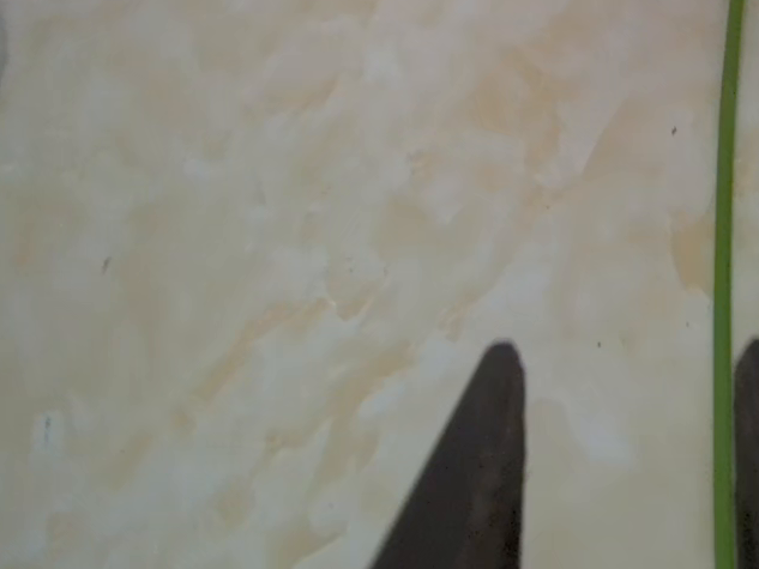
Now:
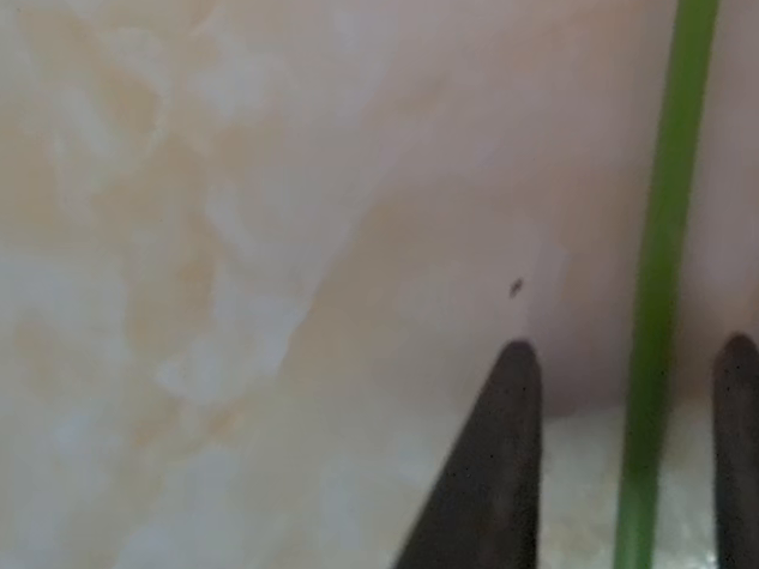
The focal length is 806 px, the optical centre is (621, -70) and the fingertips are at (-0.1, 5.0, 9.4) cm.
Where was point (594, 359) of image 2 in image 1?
[705, 157]
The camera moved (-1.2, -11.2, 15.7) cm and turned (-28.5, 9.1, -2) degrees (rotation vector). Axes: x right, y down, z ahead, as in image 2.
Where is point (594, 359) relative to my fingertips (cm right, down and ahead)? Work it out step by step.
Match in image 1: (705, 157)
Lens distortion: small
Without the rotation = (705, 157) rotated by (28.5, -9.1, 2) degrees = (573, -253)
Parallax in y = -253 - 359 = -612 px
Pixels from centre = -253 - (-70) = -183 px
Depth = (focal length * move down - pixels from centre * move ahead) / parallax = (806 * (-11.2) - (-183) * 15.7) / (-612) = (-9027.2 - (-2873.1)) / (-612) = -6154.1 / (-612) = 10.1 cm
Right of the camera ≈ -0.3 cm
Down from the camera ≈ 5.0 cm
From the fingertips = (right, down, depth) - fingertips = (-0.3, 5.0, 10.1) - (-0.1, 5.0, 9.4) = (-0.2, 0.0, 0.7) cm
Between the fingers? maybe
